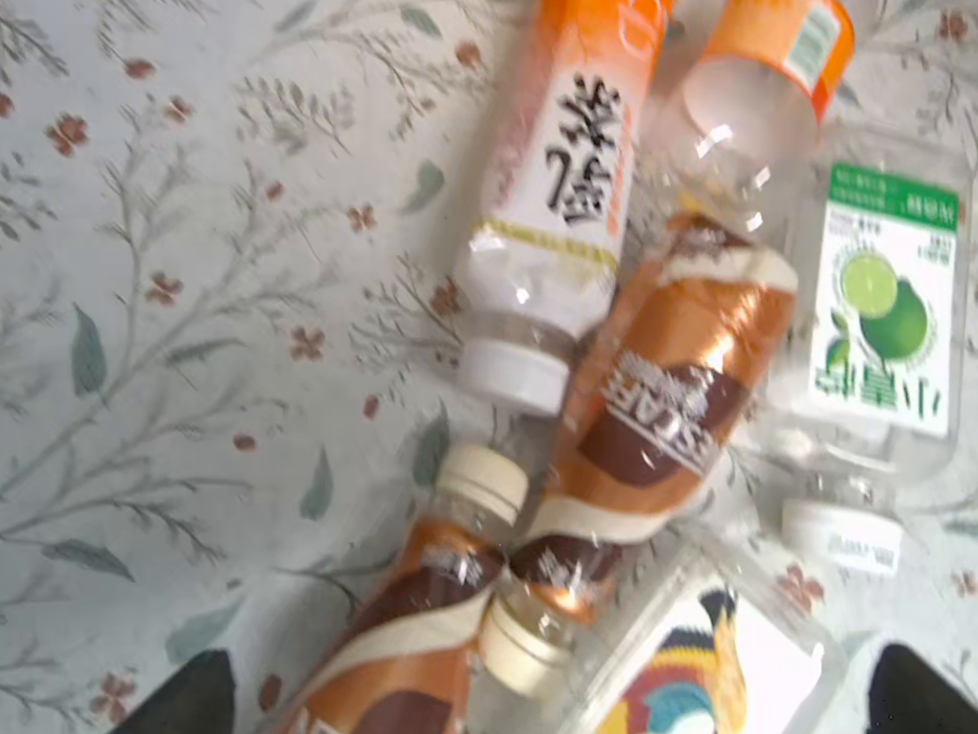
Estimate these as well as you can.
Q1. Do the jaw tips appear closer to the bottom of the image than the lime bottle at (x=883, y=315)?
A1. yes

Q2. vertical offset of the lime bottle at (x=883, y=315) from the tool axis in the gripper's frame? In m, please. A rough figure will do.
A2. down by 0.03 m

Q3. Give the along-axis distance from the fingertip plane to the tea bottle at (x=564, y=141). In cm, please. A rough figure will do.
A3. roughly 18 cm

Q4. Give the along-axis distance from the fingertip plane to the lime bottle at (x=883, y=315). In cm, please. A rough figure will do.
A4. roughly 16 cm

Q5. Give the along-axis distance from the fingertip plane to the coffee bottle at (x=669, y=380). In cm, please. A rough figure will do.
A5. roughly 13 cm

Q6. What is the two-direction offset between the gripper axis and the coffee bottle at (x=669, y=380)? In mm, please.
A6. right by 42 mm, down by 32 mm

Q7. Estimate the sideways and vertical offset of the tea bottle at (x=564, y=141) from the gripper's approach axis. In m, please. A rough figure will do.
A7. right by 0.01 m, up by 0.03 m

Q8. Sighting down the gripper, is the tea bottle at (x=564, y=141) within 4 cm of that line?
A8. yes

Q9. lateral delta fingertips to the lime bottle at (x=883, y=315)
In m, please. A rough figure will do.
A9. right by 0.13 m

